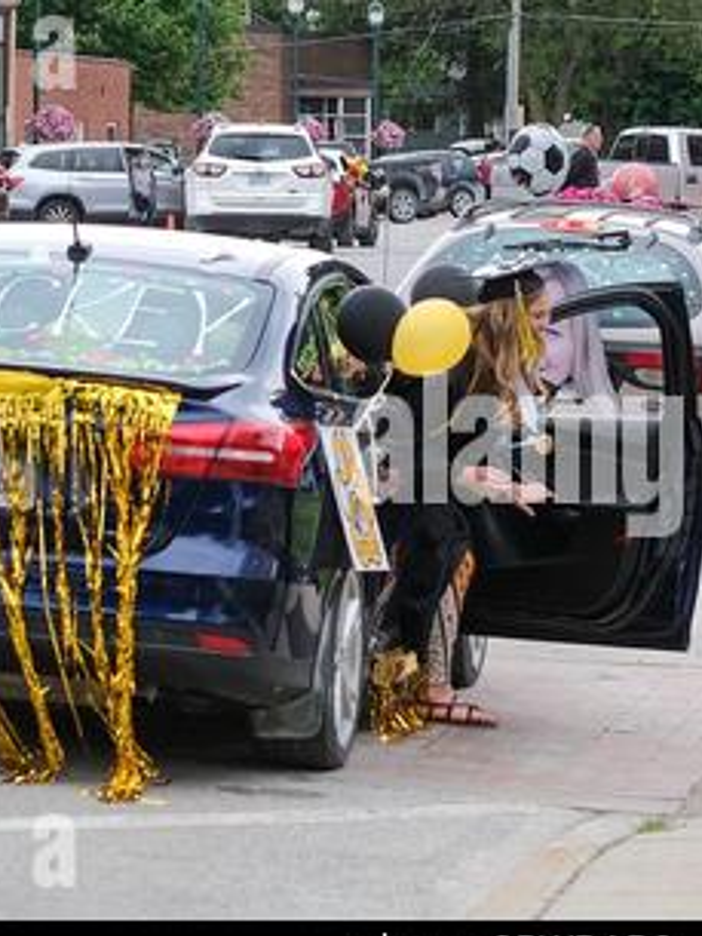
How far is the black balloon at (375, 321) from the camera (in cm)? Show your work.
Endpoints: (380, 286), (358, 360)
Actual size ≈ 22.6 cm
Size in the image = √((380 - 358)² + (360 - 286)²) = 77 px
Focal length ≈ 3470 px
Distance = focal length · actual size / size in the image = 3470 · 22.6 / 77 = 1018.5 cm
